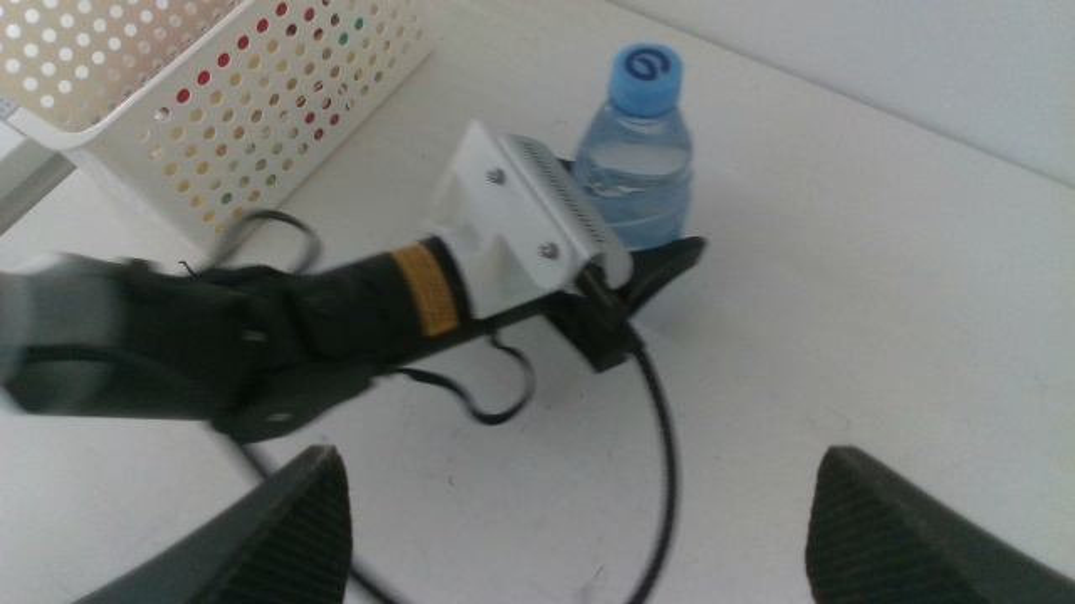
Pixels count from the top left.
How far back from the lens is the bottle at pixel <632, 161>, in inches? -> 13.9 in
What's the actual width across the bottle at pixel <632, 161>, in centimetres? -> 5.2 cm
